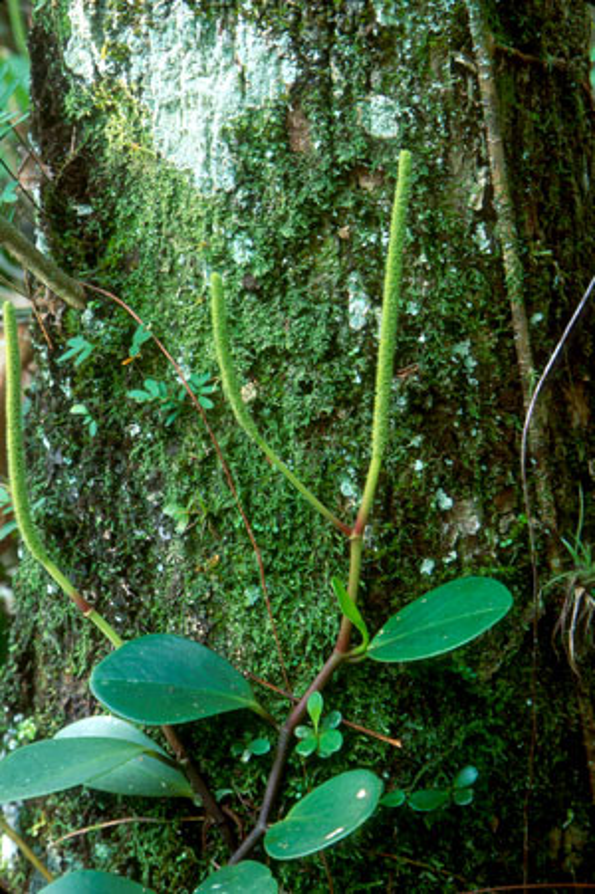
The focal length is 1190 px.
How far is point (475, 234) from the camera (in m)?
0.484
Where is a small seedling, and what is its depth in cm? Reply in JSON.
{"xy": [173, 395], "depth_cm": 49.3}
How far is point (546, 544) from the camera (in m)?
0.477
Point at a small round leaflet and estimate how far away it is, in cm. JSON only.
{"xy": [326, 815], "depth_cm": 40.4}
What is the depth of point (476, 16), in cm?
48.4
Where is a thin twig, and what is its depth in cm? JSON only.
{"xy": [223, 466], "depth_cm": 48.5}
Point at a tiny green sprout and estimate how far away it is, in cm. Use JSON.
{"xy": [437, 795], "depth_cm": 44.6}
